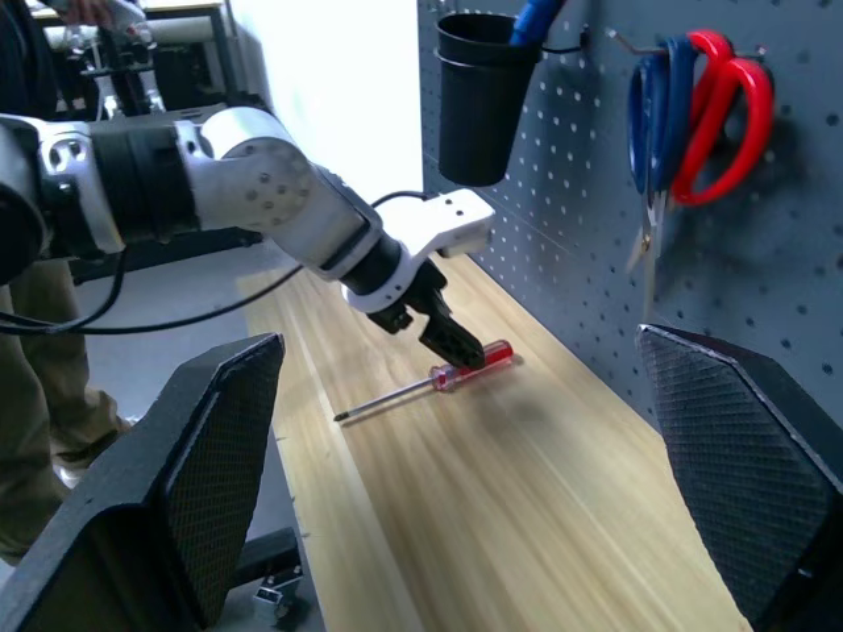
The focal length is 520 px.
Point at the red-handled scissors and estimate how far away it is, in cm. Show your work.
Position in the image: (727, 73)
Opposite edges: (717, 198), (733, 55)
Size in pixels = √((733 − 717)² + (198 − 55)²) = 144 px
True size ≈ 7.0 cm
Depth = focal length × true size / size in pixels = 520 × 7.0 / 144 = 25.3 cm
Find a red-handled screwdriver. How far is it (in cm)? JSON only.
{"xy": [445, 375], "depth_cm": 47.1}
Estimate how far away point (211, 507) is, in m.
0.067
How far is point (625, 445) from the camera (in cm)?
40.7
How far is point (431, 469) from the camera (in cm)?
39.8
